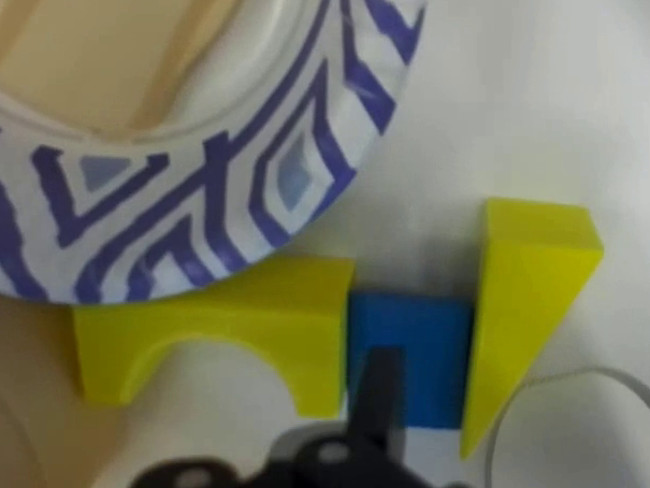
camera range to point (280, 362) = 0.183 m
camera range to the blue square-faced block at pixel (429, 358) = 0.189 m
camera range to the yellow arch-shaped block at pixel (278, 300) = 0.180 m
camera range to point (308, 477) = 0.110 m
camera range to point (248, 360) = 0.219 m
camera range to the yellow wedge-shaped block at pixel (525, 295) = 0.170 m
